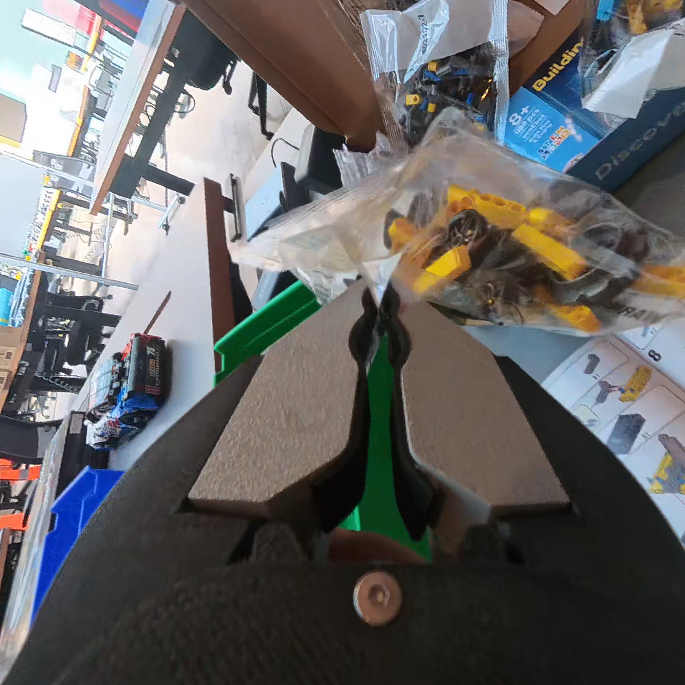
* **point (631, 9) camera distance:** 22 cm
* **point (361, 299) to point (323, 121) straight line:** 36 cm
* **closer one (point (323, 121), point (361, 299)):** point (361, 299)
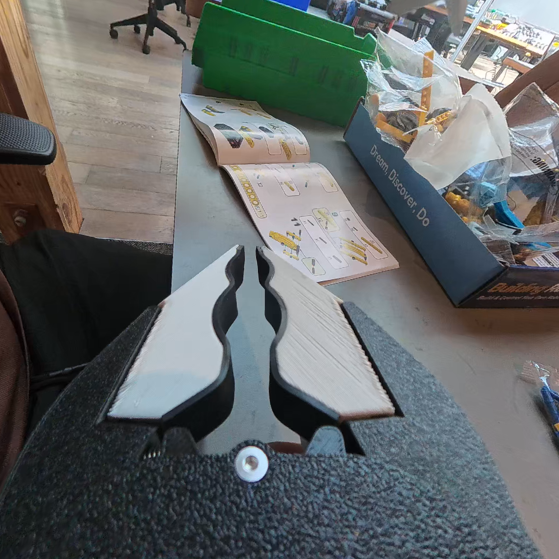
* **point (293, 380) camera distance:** 7 cm
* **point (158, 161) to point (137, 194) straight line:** 31 cm
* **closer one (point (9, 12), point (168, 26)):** point (9, 12)
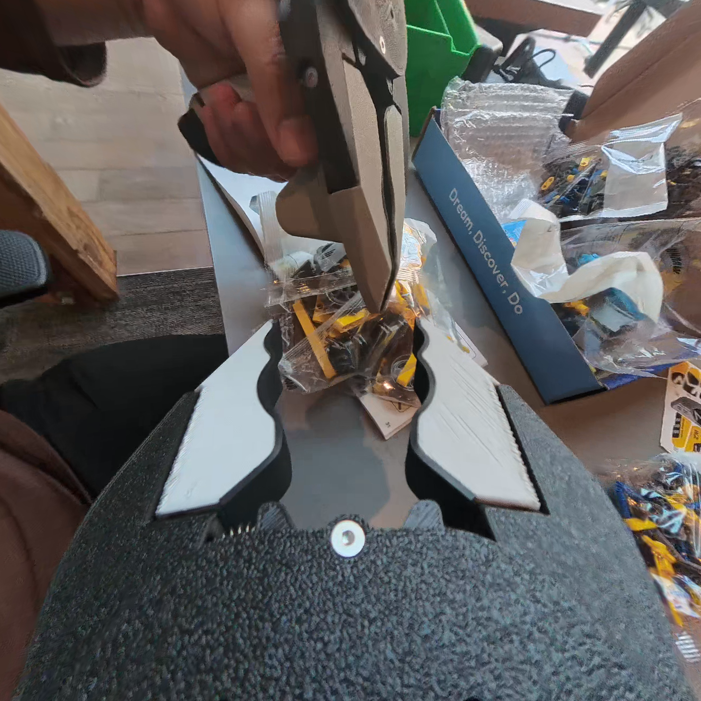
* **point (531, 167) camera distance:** 39 cm
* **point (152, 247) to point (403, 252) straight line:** 109 cm
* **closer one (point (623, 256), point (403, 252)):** point (623, 256)
